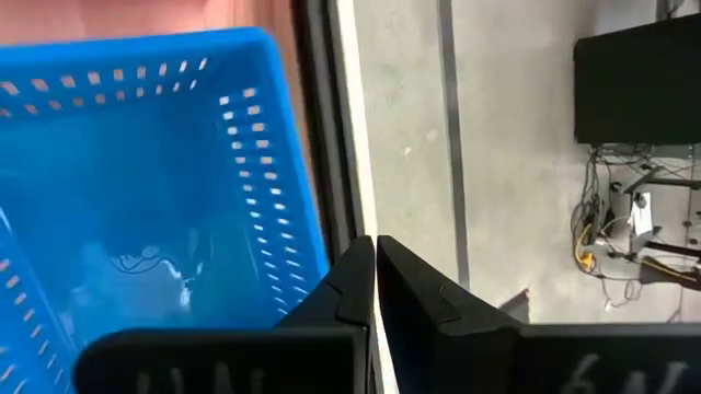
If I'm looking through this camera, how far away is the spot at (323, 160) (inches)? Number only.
8.0
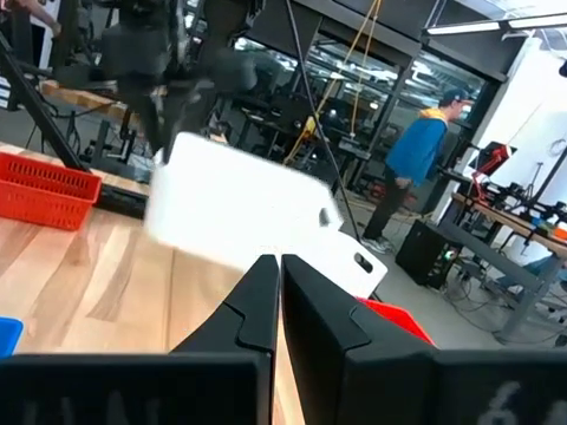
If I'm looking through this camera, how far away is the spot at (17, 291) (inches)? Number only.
14.7
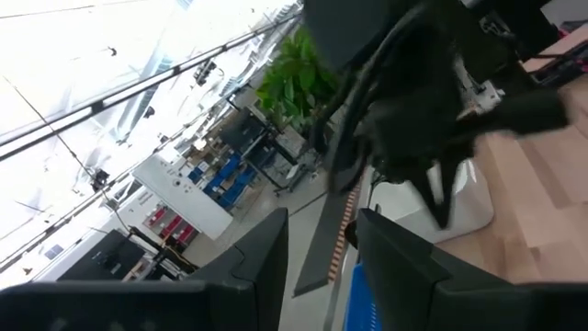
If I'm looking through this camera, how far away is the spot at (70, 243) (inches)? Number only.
161.2
